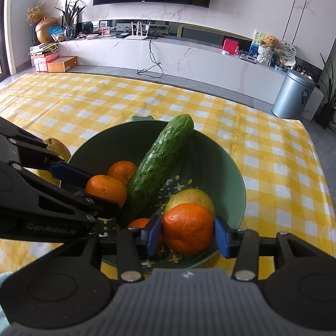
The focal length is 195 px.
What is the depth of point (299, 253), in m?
0.073
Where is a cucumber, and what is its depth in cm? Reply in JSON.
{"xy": [160, 160], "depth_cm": 22.1}
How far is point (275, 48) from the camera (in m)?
1.337
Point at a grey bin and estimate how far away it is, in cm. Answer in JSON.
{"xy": [292, 94], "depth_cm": 122.4}
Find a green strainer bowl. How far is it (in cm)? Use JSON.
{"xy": [217, 176], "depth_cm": 24.7}
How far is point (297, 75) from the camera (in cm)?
115.5
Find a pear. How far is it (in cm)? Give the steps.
Position in the image: (191, 196)
Edge pixels: (169, 200), (212, 202)
Size in pixels = sqrt((212 - 169)^2 + (202 - 200)^2) = 43 px
Physical size: about 4.8 cm
Depth = focal length * physical size / size in pixels = 195 * 4.8 / 43 = 21.8 cm
